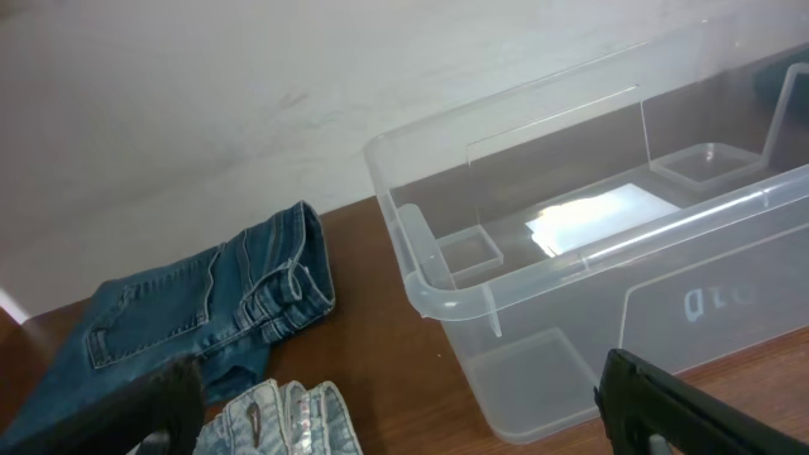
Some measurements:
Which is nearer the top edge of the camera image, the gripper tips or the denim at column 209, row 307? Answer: The denim at column 209, row 307 is nearer the top of the camera image than the gripper tips.
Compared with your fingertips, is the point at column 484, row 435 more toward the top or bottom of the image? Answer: The point at column 484, row 435 is closer to the bottom edge than the fingertips.
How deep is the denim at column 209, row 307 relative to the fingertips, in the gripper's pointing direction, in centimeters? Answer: The denim at column 209, row 307: 26.1 centimeters.
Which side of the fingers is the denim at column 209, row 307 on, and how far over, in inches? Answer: Close to 7.8 inches left.
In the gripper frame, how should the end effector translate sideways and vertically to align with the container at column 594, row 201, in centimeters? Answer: It's 20.1 centimeters right and 9.4 centimeters down.
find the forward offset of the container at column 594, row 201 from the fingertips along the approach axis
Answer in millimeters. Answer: 335 millimeters or so.
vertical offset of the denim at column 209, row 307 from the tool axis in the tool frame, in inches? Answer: Go 7.0 inches down.
